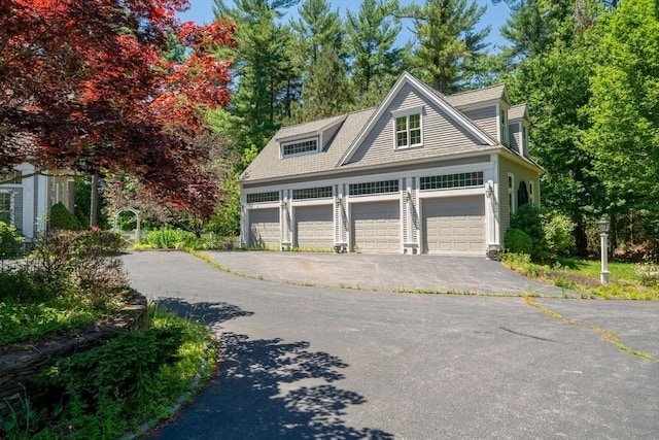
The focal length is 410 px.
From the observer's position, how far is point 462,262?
47.5 feet

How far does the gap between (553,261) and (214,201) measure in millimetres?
15013

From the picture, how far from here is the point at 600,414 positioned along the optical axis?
155 inches

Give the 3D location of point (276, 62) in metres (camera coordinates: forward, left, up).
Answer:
(37.16, 4.80, 14.27)

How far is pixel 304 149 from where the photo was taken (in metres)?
23.0

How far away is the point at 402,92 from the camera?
18.5m

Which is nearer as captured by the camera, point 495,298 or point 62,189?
point 495,298

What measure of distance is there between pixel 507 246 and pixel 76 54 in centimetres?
1479

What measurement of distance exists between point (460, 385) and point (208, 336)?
153 inches

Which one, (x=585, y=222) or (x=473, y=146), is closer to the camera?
(x=473, y=146)

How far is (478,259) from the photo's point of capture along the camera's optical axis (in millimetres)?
15094

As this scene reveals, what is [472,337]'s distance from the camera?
6508mm

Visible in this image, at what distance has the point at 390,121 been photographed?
18797 mm

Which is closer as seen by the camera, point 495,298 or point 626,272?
point 495,298

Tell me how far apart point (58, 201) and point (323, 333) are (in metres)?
25.2

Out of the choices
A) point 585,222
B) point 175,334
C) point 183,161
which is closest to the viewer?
point 175,334

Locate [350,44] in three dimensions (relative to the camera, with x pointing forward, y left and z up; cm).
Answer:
(3744, -193, 1597)

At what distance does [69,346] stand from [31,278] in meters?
2.40

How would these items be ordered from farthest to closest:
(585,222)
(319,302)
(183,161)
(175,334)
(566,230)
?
1. (585,222)
2. (566,230)
3. (319,302)
4. (183,161)
5. (175,334)

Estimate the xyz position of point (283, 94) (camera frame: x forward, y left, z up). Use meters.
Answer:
(41.00, 4.58, 12.55)

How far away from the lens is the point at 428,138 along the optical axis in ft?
57.6

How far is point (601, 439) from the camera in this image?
3.50m

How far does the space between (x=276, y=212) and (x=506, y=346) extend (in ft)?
57.7
